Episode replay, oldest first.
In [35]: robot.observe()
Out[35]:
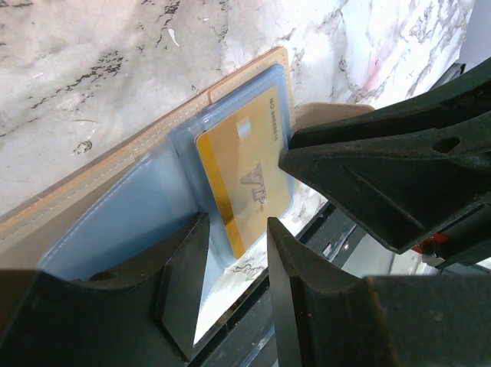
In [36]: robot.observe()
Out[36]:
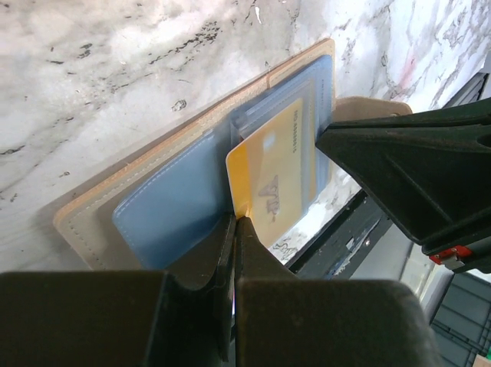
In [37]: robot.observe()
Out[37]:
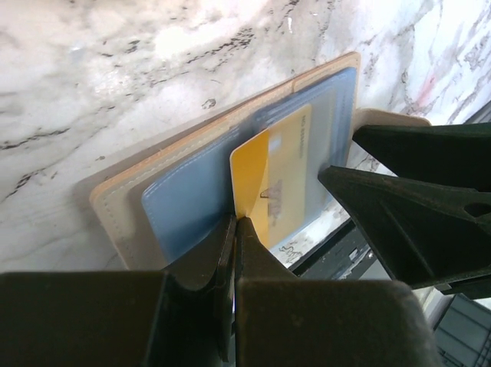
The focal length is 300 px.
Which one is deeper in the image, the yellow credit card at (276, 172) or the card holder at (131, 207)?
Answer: the yellow credit card
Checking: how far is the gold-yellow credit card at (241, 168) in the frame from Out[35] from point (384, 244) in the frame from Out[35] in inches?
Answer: 3.4 inches
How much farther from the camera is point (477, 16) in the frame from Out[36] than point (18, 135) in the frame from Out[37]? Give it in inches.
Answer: 12.2 inches
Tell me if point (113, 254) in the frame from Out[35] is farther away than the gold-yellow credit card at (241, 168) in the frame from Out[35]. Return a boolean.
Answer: false
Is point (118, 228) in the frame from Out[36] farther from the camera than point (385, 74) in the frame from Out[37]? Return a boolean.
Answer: false
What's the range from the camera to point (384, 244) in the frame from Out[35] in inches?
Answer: 6.3 inches
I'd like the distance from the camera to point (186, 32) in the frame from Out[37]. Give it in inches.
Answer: 3.9 inches
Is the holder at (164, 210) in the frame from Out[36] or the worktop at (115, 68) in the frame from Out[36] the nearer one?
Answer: the worktop
